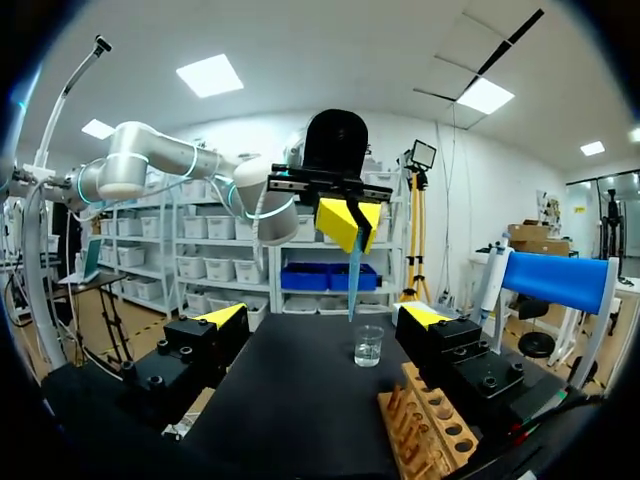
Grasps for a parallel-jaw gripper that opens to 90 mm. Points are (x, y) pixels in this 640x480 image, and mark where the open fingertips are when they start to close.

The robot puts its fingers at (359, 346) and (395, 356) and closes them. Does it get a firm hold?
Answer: No

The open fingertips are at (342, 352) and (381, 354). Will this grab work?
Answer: No

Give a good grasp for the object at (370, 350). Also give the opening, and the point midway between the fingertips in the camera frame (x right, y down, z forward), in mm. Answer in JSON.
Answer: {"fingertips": [[350, 342], [386, 343]], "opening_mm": 83, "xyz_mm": [100, 246, 422]}

